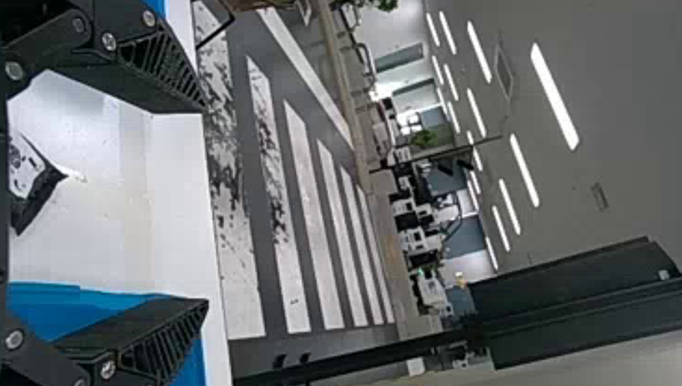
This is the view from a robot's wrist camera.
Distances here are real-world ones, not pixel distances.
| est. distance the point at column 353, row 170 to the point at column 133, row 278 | 6.3 m |
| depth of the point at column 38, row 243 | 0.4 m |
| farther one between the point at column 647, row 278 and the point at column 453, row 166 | the point at column 453, row 166 |
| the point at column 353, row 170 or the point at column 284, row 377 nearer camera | the point at column 284, row 377 |
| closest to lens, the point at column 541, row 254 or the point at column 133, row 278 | the point at column 133, row 278 |
